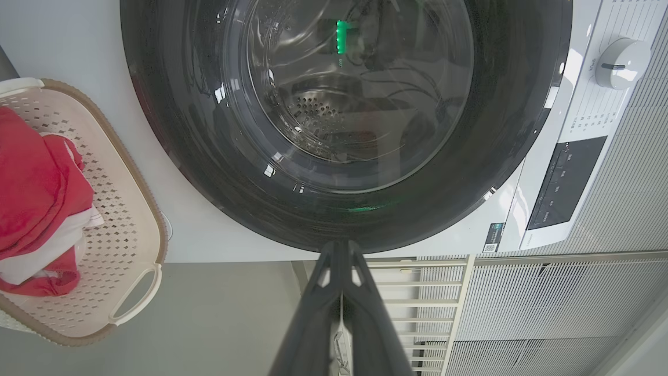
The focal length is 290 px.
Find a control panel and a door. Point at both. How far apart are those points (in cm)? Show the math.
Control panel: pixel (566, 180), depth ≈ 42.6 cm
Door: pixel (200, 173), depth ≈ 39.3 cm
Offset in the image plane ≈ 54.0 cm
Depth offset = 42.6 - 39.3 = 3.3 cm
Distance = sqrt(offset in the image plane^2 + depth offset^2) = sqrt(54.0^2 + 3.3^2) = 54.1 cm
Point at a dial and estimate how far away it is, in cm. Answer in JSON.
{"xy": [621, 61], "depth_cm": 31.5}
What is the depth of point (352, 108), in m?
0.40
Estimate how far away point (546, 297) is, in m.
1.76
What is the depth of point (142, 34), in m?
0.31
